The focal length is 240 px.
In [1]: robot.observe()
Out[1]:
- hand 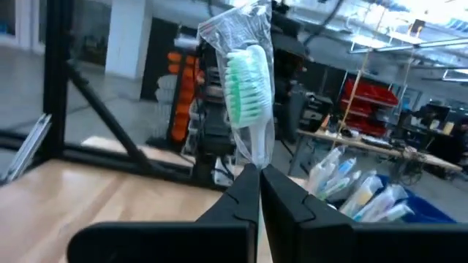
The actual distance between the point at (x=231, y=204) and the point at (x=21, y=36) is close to 604 cm.
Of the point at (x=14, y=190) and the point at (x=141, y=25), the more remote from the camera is the point at (x=141, y=25).
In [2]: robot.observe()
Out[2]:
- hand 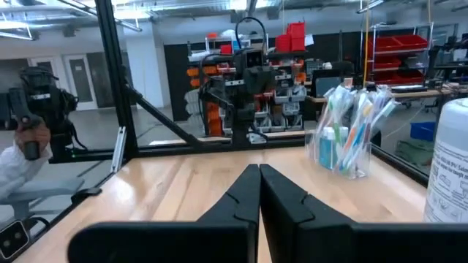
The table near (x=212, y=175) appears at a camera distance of 60 cm.
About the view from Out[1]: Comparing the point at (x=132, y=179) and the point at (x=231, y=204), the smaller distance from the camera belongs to the point at (x=231, y=204).
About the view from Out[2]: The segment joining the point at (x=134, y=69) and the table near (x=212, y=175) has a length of 523 cm.
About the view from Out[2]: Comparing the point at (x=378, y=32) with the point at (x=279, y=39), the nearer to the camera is the point at (x=279, y=39).
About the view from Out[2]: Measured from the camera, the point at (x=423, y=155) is 244 cm away.
